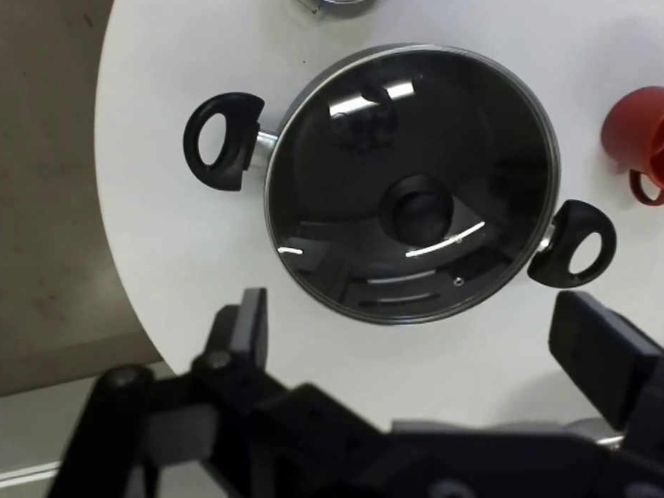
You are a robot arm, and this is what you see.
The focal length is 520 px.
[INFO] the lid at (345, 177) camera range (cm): 51.1
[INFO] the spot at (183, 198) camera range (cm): 55.0
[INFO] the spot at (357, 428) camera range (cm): 8.8
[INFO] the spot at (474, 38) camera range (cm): 50.3
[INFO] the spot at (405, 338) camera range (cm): 64.5
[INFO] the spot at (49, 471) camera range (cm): 123.6
